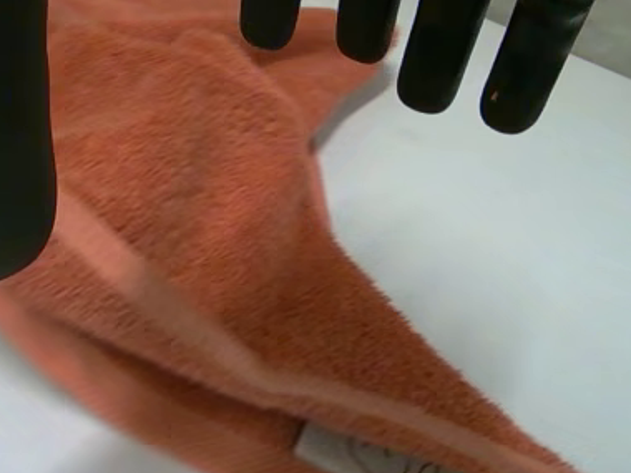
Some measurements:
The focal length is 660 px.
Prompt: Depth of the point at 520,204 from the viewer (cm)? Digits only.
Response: 45.7

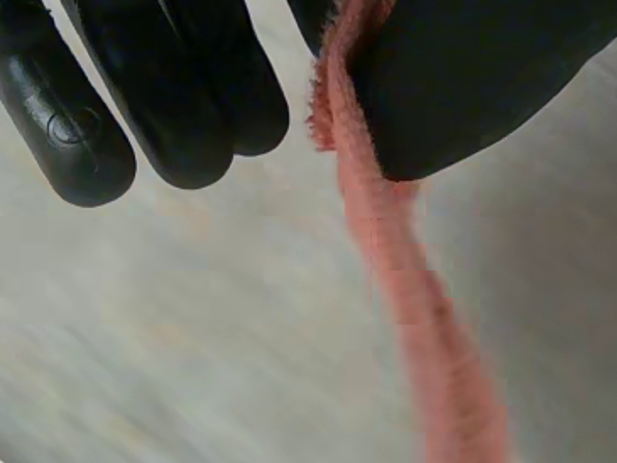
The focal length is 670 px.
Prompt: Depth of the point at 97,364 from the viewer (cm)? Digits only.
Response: 56.9

